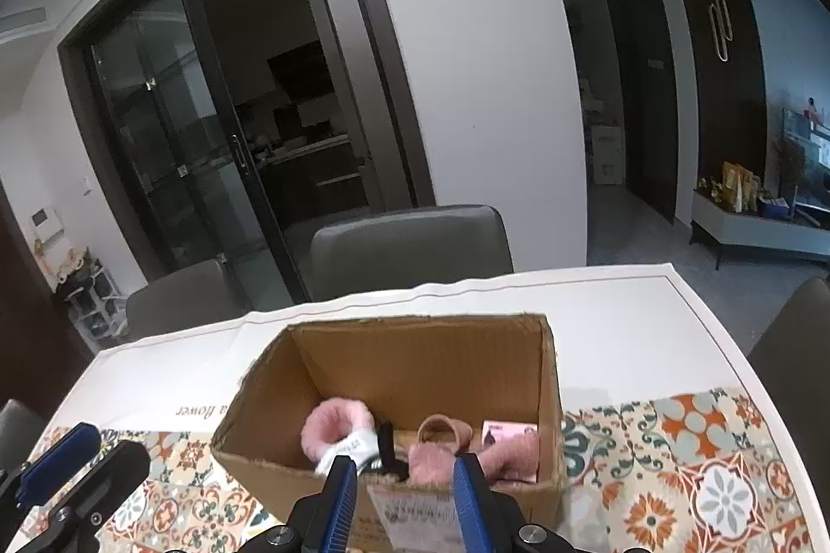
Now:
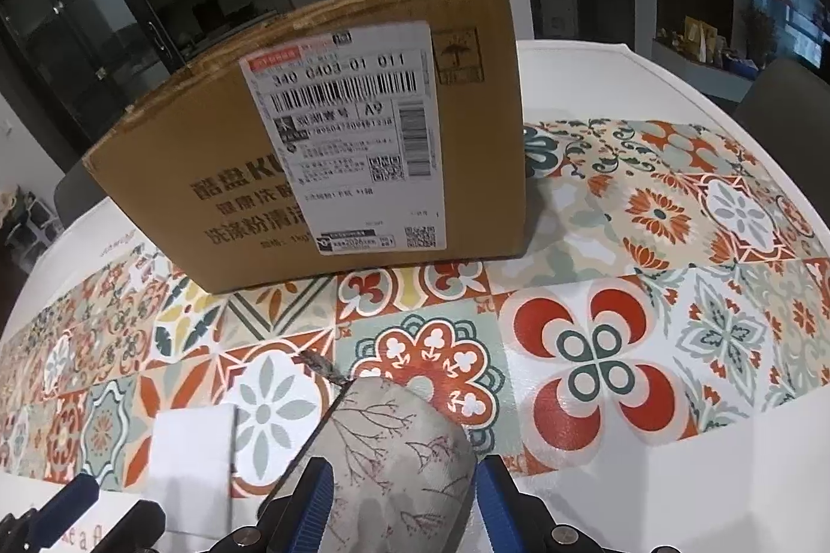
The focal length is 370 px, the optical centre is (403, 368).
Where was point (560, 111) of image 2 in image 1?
[598, 393]
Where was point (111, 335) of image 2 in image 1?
[196, 520]
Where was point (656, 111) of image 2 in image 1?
[683, 377]
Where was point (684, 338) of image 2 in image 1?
out of view
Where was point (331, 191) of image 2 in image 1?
[414, 539]
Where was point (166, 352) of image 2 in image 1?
out of view
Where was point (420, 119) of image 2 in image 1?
hidden
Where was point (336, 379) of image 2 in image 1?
out of view
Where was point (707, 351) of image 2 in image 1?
out of view
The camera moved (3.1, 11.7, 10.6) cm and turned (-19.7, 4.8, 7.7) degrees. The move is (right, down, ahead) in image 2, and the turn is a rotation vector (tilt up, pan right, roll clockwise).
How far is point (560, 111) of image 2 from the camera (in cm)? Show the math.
Match in image 1: (598, 393)
Lens distortion: too large to triangulate
Depth ~ 26.7 cm
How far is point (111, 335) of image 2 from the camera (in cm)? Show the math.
Match in image 1: (196, 520)
Lens distortion: too large to triangulate
Depth ~ 28.3 cm
